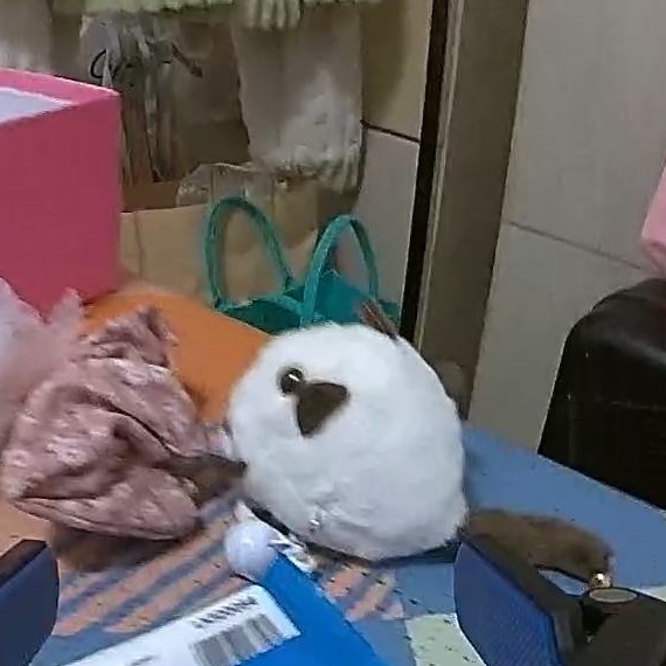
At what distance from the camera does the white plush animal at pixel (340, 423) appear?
I'd estimate 27.0 centimetres.
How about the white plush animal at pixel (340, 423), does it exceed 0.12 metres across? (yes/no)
No.
